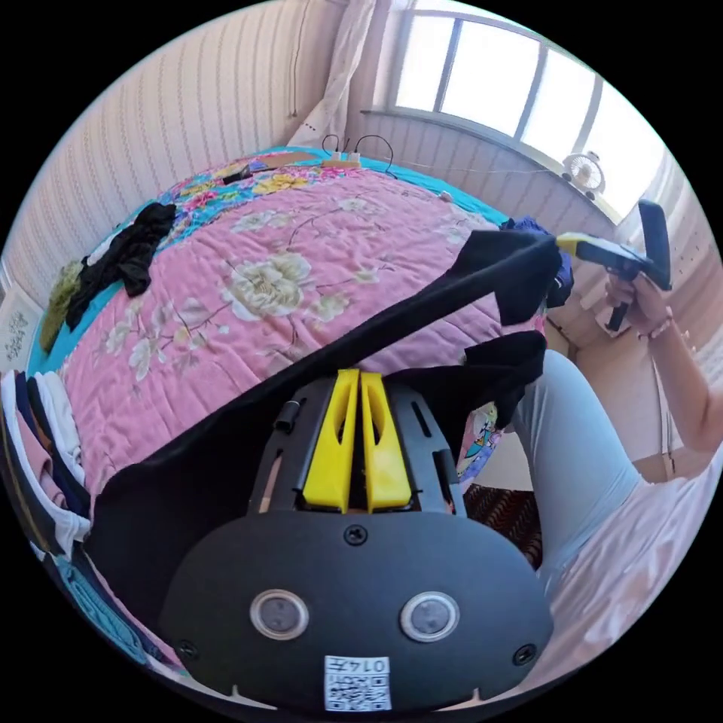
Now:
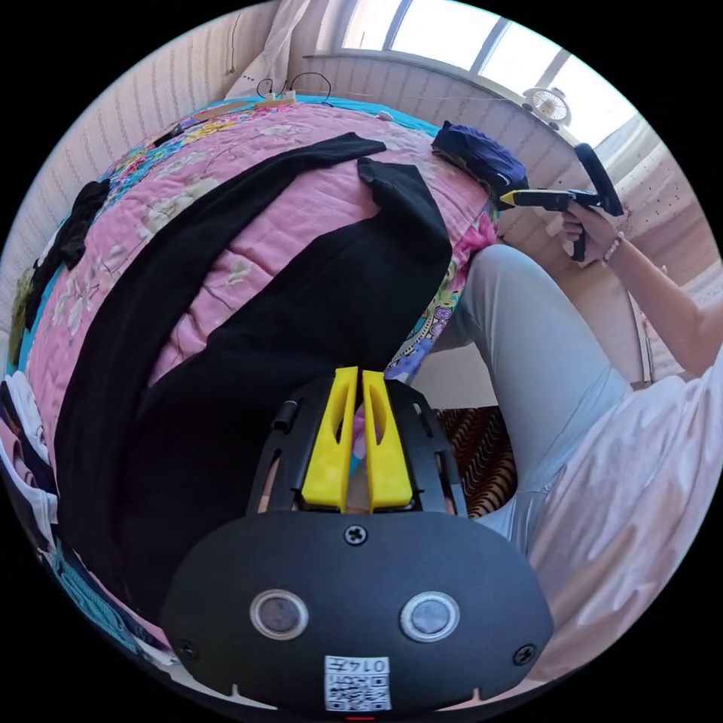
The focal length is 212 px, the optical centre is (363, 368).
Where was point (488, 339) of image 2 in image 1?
[534, 441]
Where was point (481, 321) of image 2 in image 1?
[530, 425]
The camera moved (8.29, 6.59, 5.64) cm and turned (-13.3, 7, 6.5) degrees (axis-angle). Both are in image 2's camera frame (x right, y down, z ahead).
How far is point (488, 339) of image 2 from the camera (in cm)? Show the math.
Same point in image 1: (534, 441)
Lens distortion: too large to triangulate
Estimated depth ~ 28.5 cm
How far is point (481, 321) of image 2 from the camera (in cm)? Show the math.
Same point in image 1: (530, 425)
Lens distortion: too large to triangulate
Estimated depth ~ 29.5 cm
